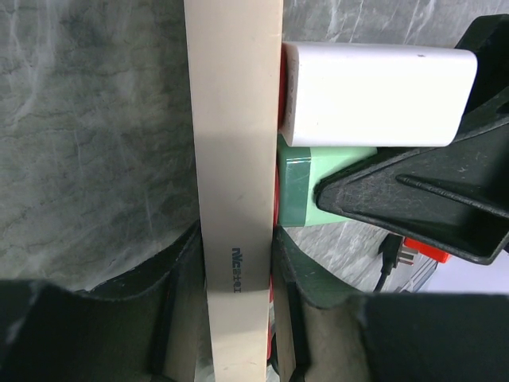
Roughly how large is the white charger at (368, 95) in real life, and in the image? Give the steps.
True span ≈ 6.3 cm
Endpoints: (285, 93), (467, 98)
Apparent span = √((467 - 285)² + (98 - 93)²) = 182 px
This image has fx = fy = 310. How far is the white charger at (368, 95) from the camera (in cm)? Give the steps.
Distance = focal length × true span / apparent span = 310 × 6.3 / 182 = 10.7 cm
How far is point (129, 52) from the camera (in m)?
0.114
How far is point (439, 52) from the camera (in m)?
0.105
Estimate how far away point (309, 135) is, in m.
0.110
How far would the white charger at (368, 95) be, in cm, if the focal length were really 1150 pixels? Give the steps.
Distance = focal length × true span / apparent span = 1150 × 6.3 / 182 = 39.8 cm
